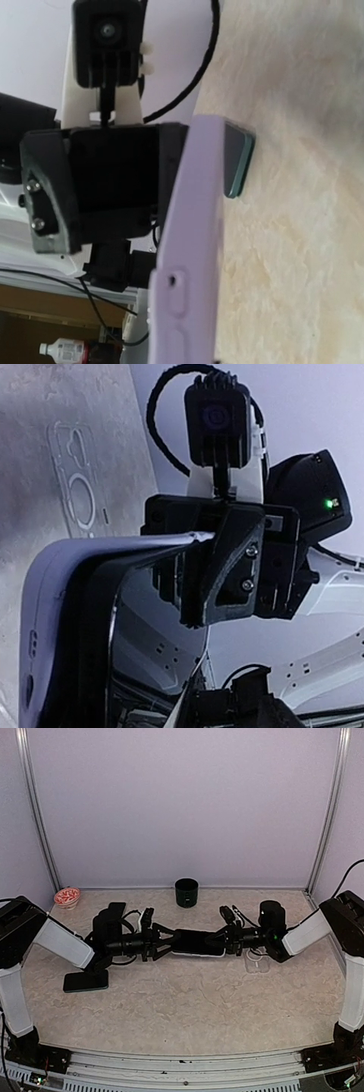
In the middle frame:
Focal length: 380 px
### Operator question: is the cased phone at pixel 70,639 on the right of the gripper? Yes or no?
no

